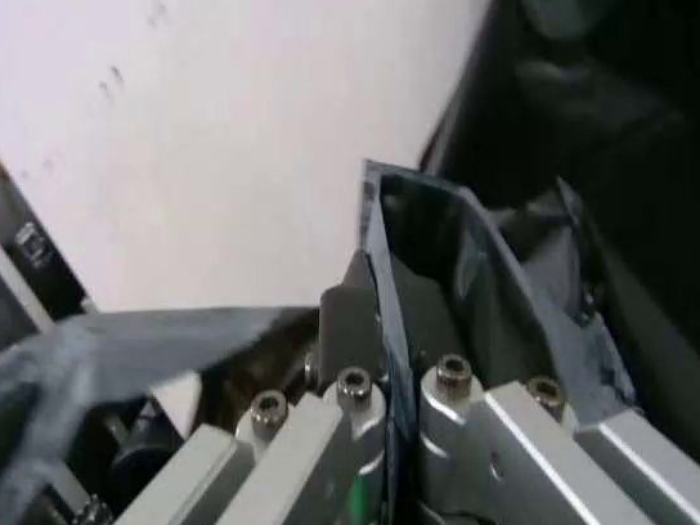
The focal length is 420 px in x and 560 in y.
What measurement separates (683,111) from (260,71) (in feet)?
1.059

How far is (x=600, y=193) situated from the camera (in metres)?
0.290

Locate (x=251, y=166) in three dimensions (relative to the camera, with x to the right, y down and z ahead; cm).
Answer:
(-10.7, -7.7, 44.8)

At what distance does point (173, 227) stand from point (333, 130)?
27.0cm

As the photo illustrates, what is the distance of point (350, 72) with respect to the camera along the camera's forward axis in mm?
364

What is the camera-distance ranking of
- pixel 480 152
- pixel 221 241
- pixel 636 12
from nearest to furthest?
pixel 636 12, pixel 480 152, pixel 221 241

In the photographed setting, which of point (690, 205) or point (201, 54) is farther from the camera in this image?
point (201, 54)

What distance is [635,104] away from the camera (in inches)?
10.35

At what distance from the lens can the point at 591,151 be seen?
11.13 inches

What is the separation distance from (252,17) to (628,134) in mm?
303

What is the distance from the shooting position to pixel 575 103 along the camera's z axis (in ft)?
0.908

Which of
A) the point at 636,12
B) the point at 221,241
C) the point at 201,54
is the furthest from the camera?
the point at 221,241

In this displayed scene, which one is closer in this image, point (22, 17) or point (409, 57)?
point (409, 57)

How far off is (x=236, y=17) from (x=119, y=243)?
0.359 metres

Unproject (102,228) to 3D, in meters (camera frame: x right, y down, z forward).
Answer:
(-0.372, -0.038, 0.609)

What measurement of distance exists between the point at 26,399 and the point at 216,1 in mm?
333

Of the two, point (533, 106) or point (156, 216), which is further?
point (156, 216)

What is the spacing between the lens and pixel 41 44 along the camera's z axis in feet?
1.632

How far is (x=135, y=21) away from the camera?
429 millimetres

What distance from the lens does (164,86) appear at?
0.451m

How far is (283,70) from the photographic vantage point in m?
0.387

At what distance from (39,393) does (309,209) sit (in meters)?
0.322

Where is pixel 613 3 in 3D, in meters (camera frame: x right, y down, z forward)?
(0.150, -0.111, 0.248)
